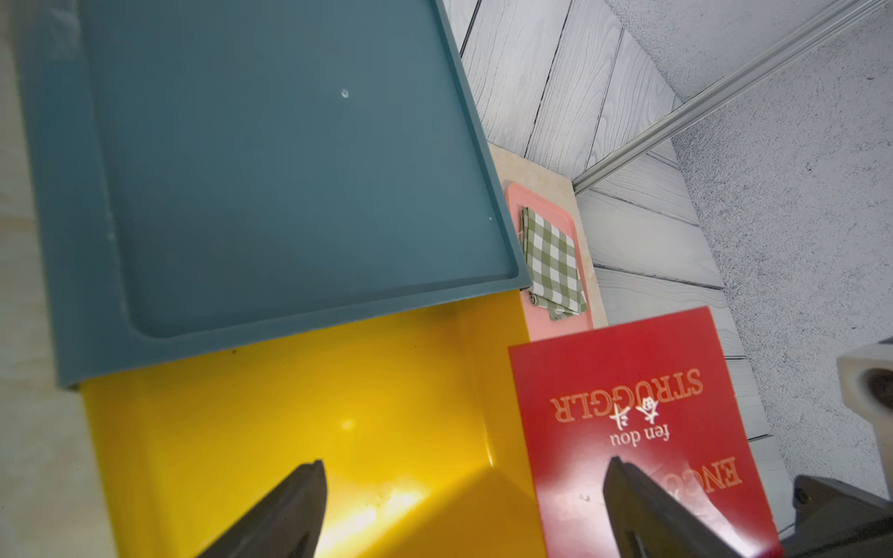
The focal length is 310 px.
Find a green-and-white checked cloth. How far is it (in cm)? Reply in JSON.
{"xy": [556, 291], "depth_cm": 58.6}
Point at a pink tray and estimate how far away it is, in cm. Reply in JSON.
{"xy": [522, 198], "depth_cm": 61.6}
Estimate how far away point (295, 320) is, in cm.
10.7
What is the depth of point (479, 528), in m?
0.208
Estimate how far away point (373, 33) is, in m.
0.171
